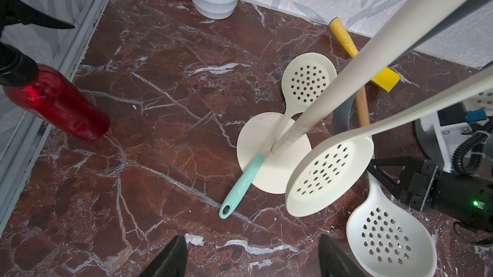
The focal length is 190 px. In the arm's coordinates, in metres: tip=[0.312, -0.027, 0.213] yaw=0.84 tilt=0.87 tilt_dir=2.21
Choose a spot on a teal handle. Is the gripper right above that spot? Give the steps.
Teal handle: at (239, 187)
Where the gripper would land: (222, 227)
Error right in the image ≈ 0.021 m
Error up in the image ≈ 0.053 m
Image right, in the arm's axes = (cos(yaw), sin(yaw)) = (cos(0.84), sin(0.84)) = (0.667, 0.745)
Image up, in the arm's axes = (-sin(yaw), cos(yaw)) = (-0.745, 0.667)
Move = error right × image right + error up × image up = 0.021 × (0.667, 0.745) + 0.053 × (-0.745, 0.667) = (-0.025, 0.051) m
Goal = tip + move = (0.312, -0.027) + (-0.025, 0.051) = (0.287, 0.024) m
Distance to move = √((-0.025)² + 0.051²) = 0.057 m
Lined up (within 0.02 m)? 0.057 ≥ 0.02, so no
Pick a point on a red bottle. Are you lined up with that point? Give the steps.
Red bottle: at (55, 99)
Where the gripper would land: (222, 227)
Error right in the image ≈ -0.191 m
Error up in the image ≈ 0.122 m
Image right, in the arm's axes = (cos(yaw), sin(yaw)) = (cos(0.84), sin(0.84)) = (0.667, 0.745)
Image up, in the arm's axes = (-sin(yaw), cos(yaw)) = (-0.745, 0.667)
Move = error right × image right + error up × image up = -0.191 × (0.667, 0.745) + 0.122 × (-0.745, 0.667) = (-0.218, -0.061) m
Goal = tip + move = (0.312, -0.027) + (-0.218, -0.061) = (0.094, -0.088) m
Distance to move = √((-0.218)² + (-0.061)²) = 0.226 m
Lined up (within 0.02 m)? 0.226 ≥ 0.02, so no
